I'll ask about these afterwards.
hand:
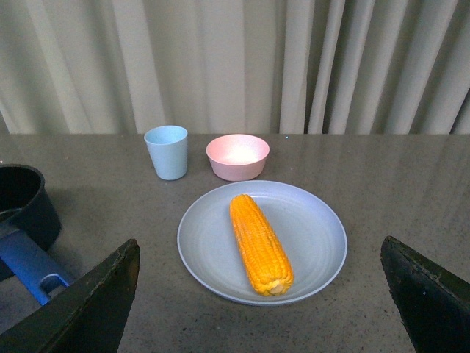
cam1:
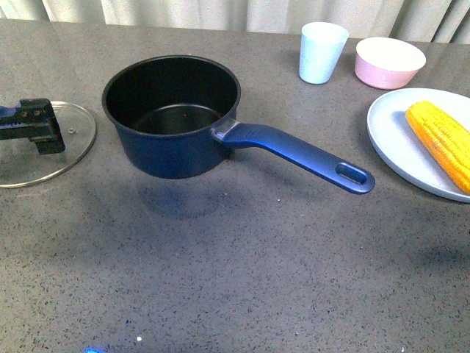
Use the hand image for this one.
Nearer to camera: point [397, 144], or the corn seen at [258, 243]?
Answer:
The corn seen at [258, 243].
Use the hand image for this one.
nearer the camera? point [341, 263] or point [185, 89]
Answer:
Point [341, 263].
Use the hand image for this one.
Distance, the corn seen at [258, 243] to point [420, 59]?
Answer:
56.5 cm.
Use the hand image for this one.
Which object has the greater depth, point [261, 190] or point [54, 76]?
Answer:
Point [54, 76].
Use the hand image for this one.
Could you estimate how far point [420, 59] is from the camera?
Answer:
62.2 cm.
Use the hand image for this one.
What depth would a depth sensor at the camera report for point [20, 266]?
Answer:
27.8 cm.
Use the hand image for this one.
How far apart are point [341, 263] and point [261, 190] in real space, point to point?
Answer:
18.6 cm.
